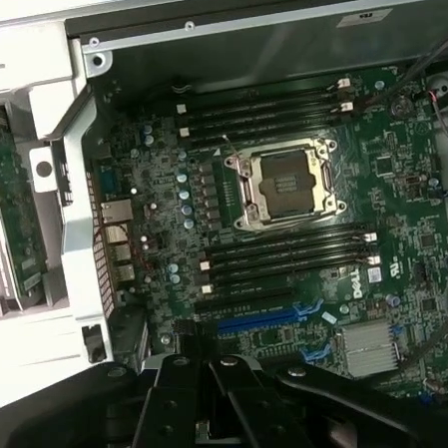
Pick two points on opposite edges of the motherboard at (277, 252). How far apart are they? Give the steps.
True size ≈ 24.7 cm
Endpoints: (254, 87), (292, 355)
Size in pixels = sqrt((292 - 254)^2 + (355 - 87)^2) = 271 px
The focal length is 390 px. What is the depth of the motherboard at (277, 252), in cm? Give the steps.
Distance = focal length * true size / size in pixels = 390 * 24.7 / 271 = 35.5 cm
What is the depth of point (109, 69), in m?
0.205
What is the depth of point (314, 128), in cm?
35.3
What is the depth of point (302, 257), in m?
0.354
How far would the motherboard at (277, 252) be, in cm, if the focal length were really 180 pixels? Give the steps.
Distance = focal length * true size / size in pixels = 180 * 24.7 / 271 = 16.4 cm
